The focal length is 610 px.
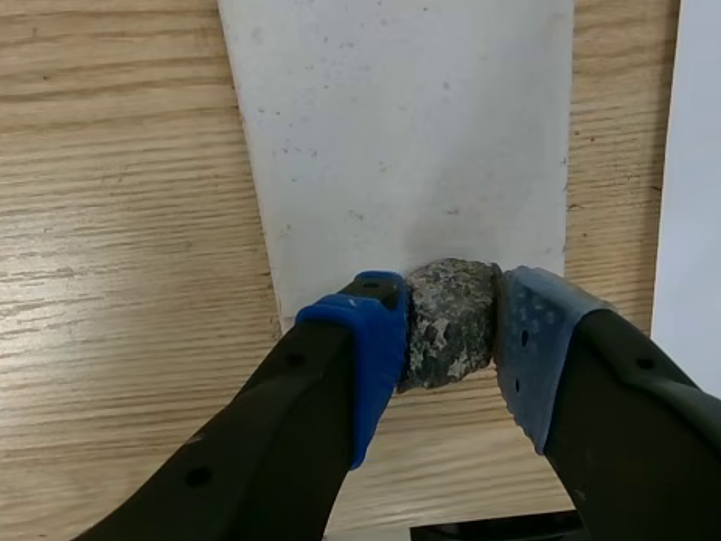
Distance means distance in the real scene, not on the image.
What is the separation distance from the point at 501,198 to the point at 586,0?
1.57 inches

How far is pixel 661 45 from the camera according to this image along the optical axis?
116 millimetres

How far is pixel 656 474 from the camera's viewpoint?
90mm

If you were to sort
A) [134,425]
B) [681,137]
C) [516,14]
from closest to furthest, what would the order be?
[516,14] → [681,137] → [134,425]

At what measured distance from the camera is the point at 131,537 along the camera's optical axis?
0.070m

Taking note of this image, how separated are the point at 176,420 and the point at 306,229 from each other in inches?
2.71

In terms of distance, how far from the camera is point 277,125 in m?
0.111

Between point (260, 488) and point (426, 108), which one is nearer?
point (260, 488)

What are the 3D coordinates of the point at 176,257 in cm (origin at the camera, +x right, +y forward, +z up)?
(-4.0, 13.7, 0.3)

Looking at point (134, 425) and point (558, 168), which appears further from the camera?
point (134, 425)

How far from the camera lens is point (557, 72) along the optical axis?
107 millimetres

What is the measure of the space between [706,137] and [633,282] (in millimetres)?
35

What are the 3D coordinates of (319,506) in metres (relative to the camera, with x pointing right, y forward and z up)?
(-0.007, 0.108, -0.042)

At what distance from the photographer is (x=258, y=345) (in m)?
0.146

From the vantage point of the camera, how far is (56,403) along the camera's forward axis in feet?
0.503

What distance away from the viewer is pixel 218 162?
0.128m

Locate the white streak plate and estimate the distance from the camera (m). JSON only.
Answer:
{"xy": [401, 98], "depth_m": 0.109}

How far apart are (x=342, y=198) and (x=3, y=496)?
0.129m

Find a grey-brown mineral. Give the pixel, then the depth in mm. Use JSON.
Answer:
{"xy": [451, 319], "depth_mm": 137}
